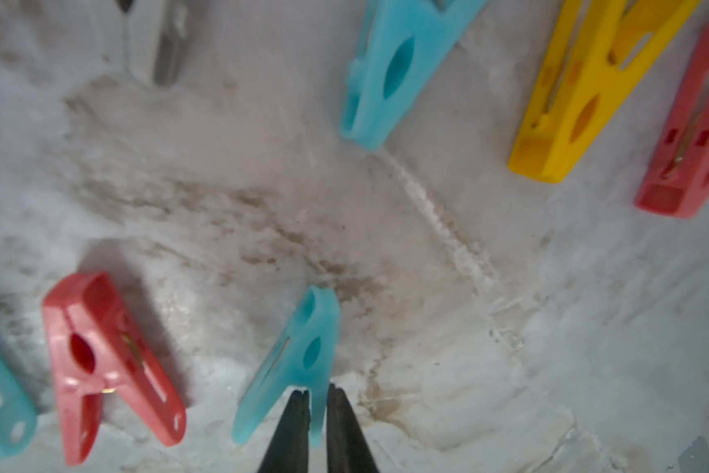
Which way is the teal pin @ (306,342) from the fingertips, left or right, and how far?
left 0.005 meters
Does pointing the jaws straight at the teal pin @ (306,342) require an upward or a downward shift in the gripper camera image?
up
